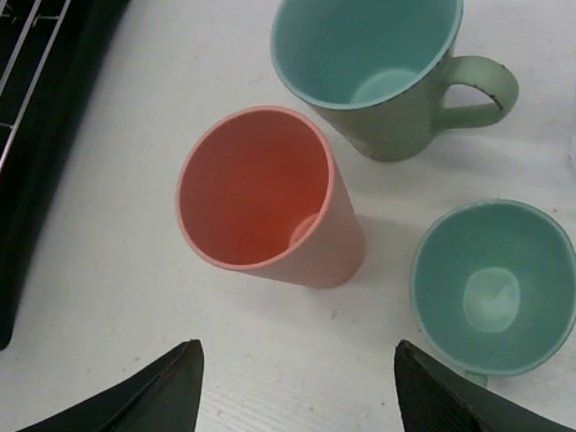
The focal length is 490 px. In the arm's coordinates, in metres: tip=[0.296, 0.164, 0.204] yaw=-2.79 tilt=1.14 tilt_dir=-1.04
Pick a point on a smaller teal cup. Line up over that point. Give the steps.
Smaller teal cup: at (495, 285)
Going straight down, the gripper lands at: (401, 369)
Offset right in the picture ≈ 0.062 m
Offset up in the picture ≈ 0.051 m
Picture right, in the arm's axes = (cos(yaw), sin(yaw)) = (cos(-2.79), sin(-2.79)) = (-0.939, -0.344)
Picture up, in the arm's axes = (-sin(yaw), cos(yaw)) = (0.344, -0.939)
Move = offset right * picture right + offset up * picture up = 0.062 * (-0.939, -0.344) + 0.051 * (0.344, -0.939) = (-0.041, -0.069) m
New position = tip + move = (0.296, 0.164) + (-0.041, -0.069) = (0.255, 0.095) m
Length of the move = sqrt((-0.041)^2 + (-0.069)^2) = 0.080 m
Lined up already (within 0.02 m)? 0.080 >= 0.02, so no
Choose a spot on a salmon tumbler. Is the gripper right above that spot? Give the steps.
Salmon tumbler: at (266, 198)
Going straight down, the gripper lands at: (401, 369)
Offset right in the picture ≈ -0.073 m
Offset up in the picture ≈ 0.108 m
Picture right, in the arm's axes = (cos(yaw), sin(yaw)) = (cos(-2.79), sin(-2.79)) = (-0.939, -0.344)
Picture up, in the arm's axes = (-sin(yaw), cos(yaw)) = (0.344, -0.939)
Move = offset right * picture right + offset up * picture up = -0.073 * (-0.939, -0.344) + 0.108 * (0.344, -0.939) = (0.106, -0.076) m
New position = tip + move = (0.296, 0.164) + (0.106, -0.076) = (0.402, 0.088) m
Length of the move = sqrt(0.106^2 + (-0.076)^2) = 0.130 m
Lined up (within 0.02 m)? 0.130 >= 0.02, so no
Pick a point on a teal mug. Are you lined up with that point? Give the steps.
Teal mug: at (371, 50)
Going straight down, the gripper lands at: (401, 369)
Offset right in the picture ≈ -0.003 m
Offset up in the picture ≈ 0.215 m
Picture right, in the arm's axes = (cos(yaw), sin(yaw)) = (cos(-2.79), sin(-2.79)) = (-0.939, -0.344)
Picture up, in the arm's axes = (-sin(yaw), cos(yaw)) = (0.344, -0.939)
Move = offset right * picture right + offset up * picture up = -0.003 * (-0.939, -0.344) + 0.215 * (0.344, -0.939) = (0.077, -0.201) m
New position = tip + move = (0.296, 0.164) + (0.077, -0.201) = (0.373, -0.037) m
Length of the move = sqrt(0.077^2 + (-0.201)^2) = 0.215 m
Lined up (within 0.02 m)? 0.215 >= 0.02, so no
